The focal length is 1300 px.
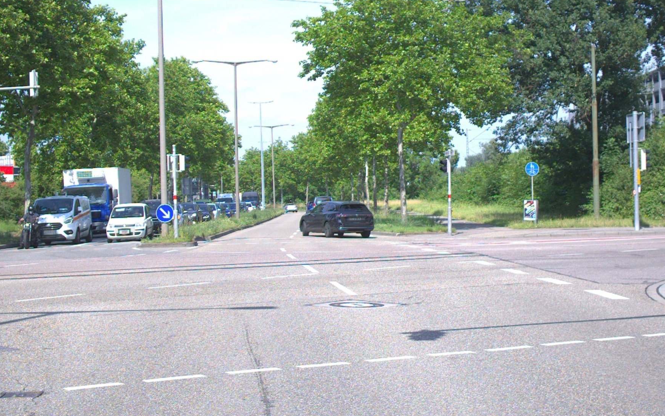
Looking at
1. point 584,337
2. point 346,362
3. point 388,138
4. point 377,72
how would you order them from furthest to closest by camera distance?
1. point 388,138
2. point 377,72
3. point 584,337
4. point 346,362

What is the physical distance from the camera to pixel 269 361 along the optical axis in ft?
37.7

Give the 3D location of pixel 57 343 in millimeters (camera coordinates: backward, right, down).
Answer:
(-12884, -2716, 1336)

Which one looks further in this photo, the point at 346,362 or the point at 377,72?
the point at 377,72

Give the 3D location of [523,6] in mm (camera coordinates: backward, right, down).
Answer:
(-65412, 9609, -10043)

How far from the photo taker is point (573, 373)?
34.9ft

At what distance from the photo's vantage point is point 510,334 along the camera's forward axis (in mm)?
13448

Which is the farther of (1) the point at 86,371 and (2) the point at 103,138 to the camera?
(2) the point at 103,138

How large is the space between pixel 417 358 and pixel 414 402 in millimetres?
2426

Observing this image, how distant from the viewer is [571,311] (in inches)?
633

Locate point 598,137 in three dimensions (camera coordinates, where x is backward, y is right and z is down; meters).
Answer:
(-65.43, 13.39, -3.50)

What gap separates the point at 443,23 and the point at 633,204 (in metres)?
11.9

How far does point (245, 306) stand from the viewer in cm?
1683

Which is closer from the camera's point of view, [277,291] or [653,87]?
[277,291]

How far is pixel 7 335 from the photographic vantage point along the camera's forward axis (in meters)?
13.5

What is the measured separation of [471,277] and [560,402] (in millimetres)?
13189

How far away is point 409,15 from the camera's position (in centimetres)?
5671

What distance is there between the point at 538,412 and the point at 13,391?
3.93 meters

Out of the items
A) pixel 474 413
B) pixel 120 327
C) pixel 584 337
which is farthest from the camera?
pixel 120 327

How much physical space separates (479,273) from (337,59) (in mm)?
36070

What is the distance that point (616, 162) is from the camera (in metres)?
62.2

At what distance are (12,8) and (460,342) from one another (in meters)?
36.6

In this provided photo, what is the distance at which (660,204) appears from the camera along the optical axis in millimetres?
57664
